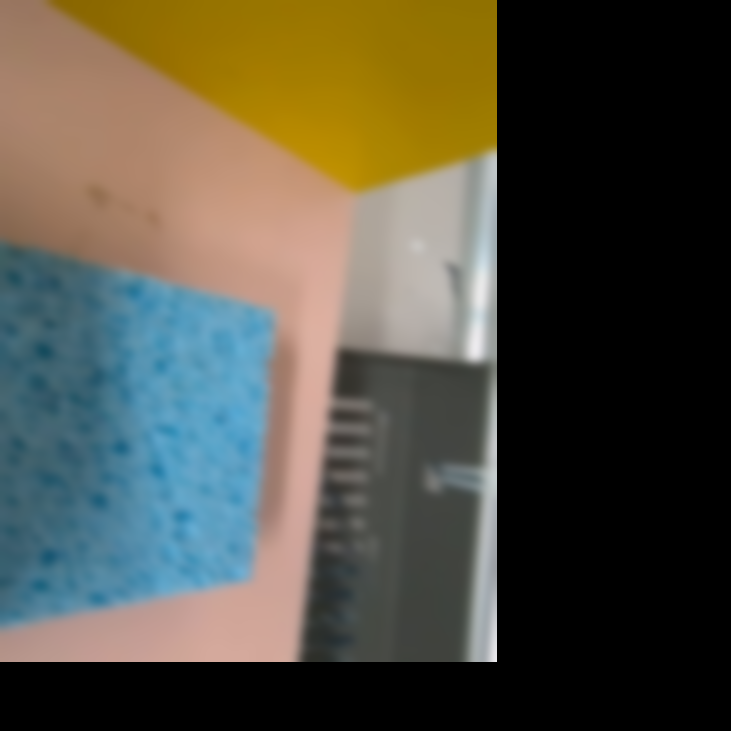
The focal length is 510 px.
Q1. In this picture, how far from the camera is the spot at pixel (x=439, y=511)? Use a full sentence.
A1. Looking through the camera, the spot at pixel (x=439, y=511) is about 27.3 centimeters away.

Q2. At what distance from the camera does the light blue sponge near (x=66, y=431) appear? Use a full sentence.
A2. The range from the camera to the light blue sponge near (x=66, y=431) is 9.9 centimeters.

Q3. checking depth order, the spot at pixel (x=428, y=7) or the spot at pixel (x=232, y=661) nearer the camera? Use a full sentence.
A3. Between the spot at pixel (x=428, y=7) and the spot at pixel (x=232, y=661), the one closer to the camera is the spot at pixel (x=428, y=7).

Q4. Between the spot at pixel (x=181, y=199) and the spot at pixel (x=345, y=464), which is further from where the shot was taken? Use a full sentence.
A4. Of the two, the spot at pixel (x=345, y=464) and the spot at pixel (x=181, y=199), the farther is the spot at pixel (x=345, y=464).

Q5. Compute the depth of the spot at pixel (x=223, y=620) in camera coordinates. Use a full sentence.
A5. The z-distance from the camera to the spot at pixel (x=223, y=620) is 14.4 centimeters.

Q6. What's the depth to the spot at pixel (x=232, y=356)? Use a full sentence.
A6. The spot at pixel (x=232, y=356) has a depth from the camera of 13.2 centimeters.

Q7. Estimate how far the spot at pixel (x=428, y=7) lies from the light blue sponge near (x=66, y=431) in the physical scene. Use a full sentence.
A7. The light blue sponge near (x=66, y=431) and the spot at pixel (x=428, y=7) are 11.1 centimeters apart.

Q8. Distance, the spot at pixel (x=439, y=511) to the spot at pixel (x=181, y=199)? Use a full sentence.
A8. The spot at pixel (x=181, y=199) lies at a distance from the spot at pixel (x=439, y=511) of about 21.8 centimeters.

